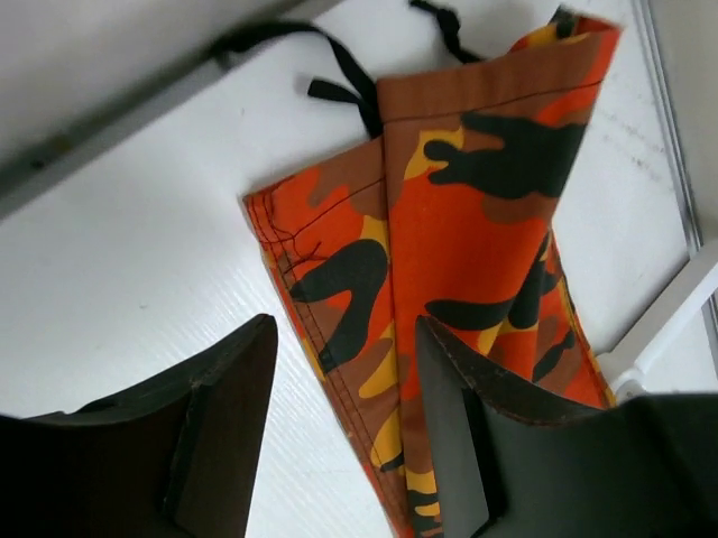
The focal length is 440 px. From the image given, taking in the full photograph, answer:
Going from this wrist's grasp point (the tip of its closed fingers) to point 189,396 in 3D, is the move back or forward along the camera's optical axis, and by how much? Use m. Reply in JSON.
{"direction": "back", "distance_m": 0.071}

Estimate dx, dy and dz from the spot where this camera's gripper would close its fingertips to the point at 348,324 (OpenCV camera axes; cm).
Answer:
(-0.2, 1.2, 10.3)

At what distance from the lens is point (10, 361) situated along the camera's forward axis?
0.629ft

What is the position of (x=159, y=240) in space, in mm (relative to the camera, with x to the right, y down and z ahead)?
(-96, -17, 206)

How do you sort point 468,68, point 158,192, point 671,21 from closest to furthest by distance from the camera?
point 158,192, point 468,68, point 671,21

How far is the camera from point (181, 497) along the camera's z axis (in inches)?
2.78

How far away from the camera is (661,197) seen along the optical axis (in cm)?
35.9

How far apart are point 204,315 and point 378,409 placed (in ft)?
0.409

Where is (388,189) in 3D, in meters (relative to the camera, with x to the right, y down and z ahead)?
(0.014, -0.047, 0.240)

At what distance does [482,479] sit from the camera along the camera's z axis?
0.067 metres

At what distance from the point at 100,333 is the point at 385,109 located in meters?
0.178

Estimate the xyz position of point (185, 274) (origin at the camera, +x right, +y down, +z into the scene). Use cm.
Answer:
(-8.6, -0.1, 21.4)

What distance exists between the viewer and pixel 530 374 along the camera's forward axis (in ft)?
0.942

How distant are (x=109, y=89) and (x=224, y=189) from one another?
0.067m

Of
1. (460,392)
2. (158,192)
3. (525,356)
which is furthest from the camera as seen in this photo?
(525,356)

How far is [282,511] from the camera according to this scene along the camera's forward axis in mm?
269

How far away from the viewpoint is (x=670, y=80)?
33.6 cm

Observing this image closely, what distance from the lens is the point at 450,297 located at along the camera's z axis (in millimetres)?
255

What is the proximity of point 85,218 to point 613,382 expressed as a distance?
368 mm

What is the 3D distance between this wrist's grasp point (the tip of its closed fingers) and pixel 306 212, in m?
0.088

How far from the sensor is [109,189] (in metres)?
0.193

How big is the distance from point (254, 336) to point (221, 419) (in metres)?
0.031

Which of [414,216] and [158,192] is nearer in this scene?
[158,192]

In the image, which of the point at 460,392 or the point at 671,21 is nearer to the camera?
the point at 460,392

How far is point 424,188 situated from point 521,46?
0.281 feet

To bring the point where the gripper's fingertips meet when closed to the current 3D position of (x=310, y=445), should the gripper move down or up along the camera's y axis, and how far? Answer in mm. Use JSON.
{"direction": "down", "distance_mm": 88}

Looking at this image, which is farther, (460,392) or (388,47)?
(388,47)
